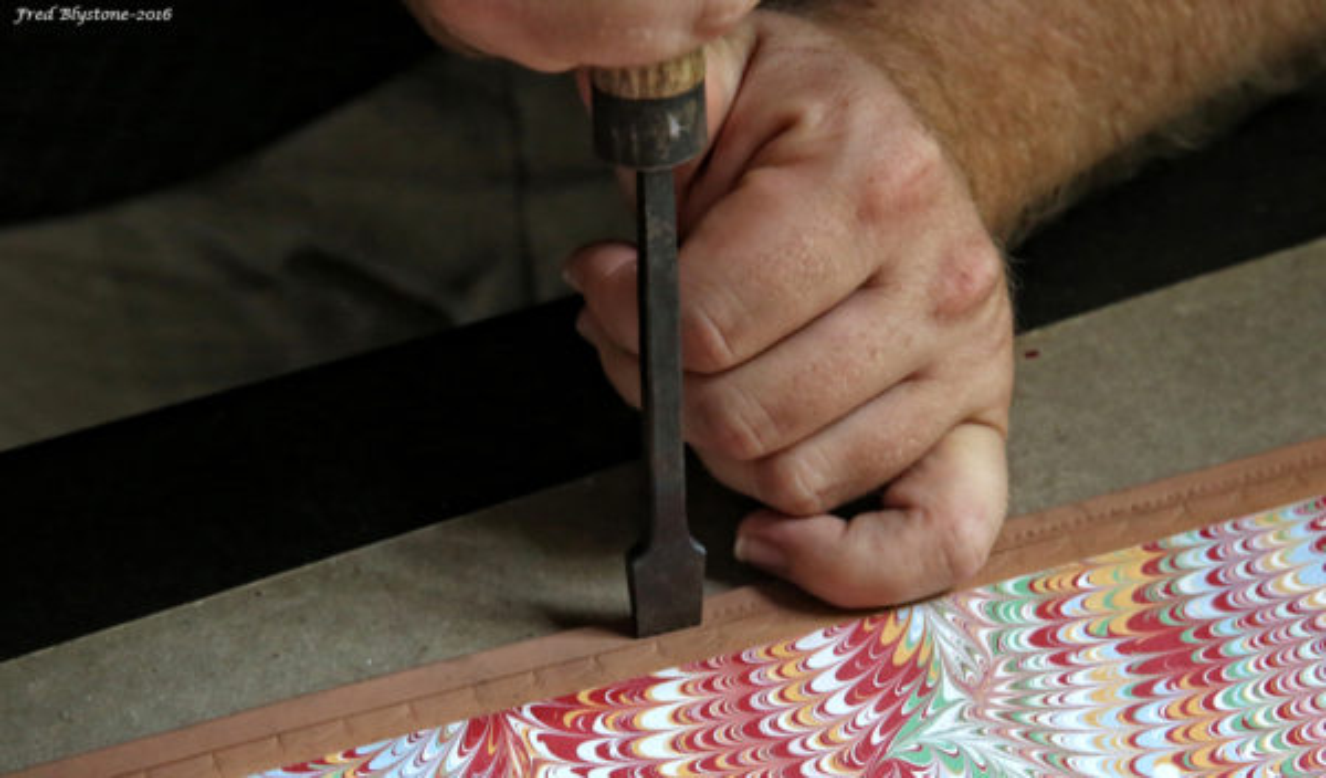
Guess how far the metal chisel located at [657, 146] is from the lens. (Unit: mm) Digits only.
371

